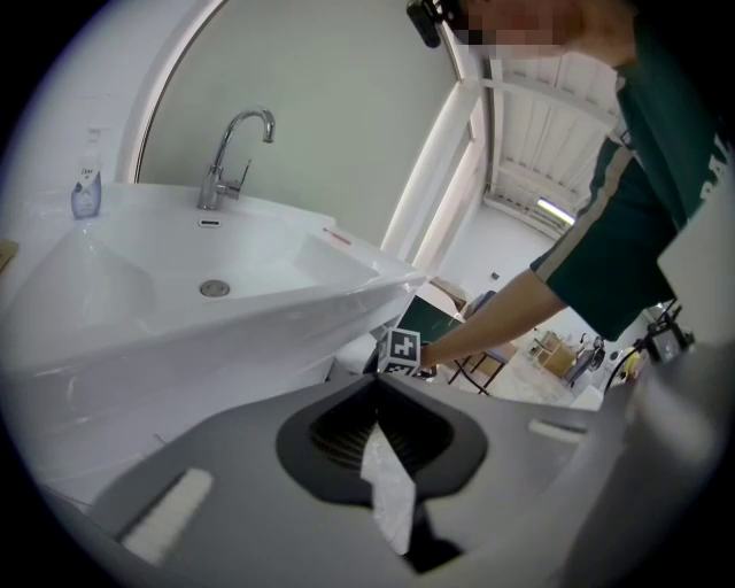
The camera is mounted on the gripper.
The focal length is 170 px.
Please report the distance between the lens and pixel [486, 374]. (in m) 1.694 m.
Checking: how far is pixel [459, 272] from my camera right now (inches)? 143.3 in.
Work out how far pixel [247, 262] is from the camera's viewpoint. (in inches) 16.0 in.
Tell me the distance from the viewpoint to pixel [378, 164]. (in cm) 90.7 cm.
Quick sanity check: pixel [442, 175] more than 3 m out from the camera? No.
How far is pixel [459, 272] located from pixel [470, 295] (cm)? 62.7 cm.
